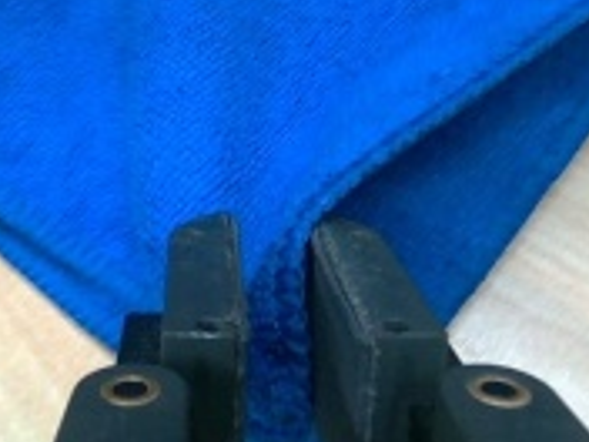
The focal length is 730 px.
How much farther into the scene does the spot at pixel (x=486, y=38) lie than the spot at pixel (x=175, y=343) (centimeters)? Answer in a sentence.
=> In this image, the spot at pixel (x=486, y=38) is behind the spot at pixel (x=175, y=343) by roughly 7.2 cm.
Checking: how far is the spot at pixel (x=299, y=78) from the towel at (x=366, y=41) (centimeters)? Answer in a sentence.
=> The Euclidean distance from the spot at pixel (x=299, y=78) to the towel at (x=366, y=41) measures 1.6 cm.
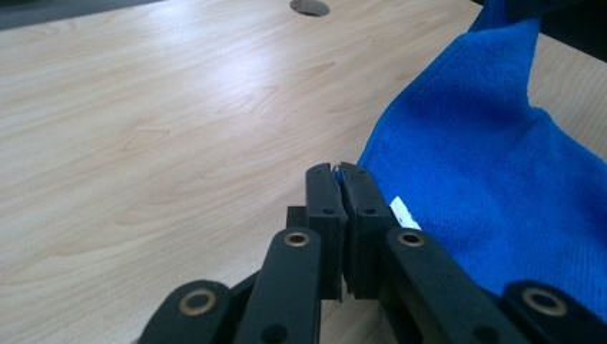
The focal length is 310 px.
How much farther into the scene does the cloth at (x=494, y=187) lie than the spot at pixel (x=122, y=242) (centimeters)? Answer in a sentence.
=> In this image, the cloth at (x=494, y=187) is behind the spot at pixel (x=122, y=242) by roughly 2.8 cm.
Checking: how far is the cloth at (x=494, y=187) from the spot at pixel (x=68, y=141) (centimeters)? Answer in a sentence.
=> The Euclidean distance from the cloth at (x=494, y=187) to the spot at pixel (x=68, y=141) measures 27.8 cm.
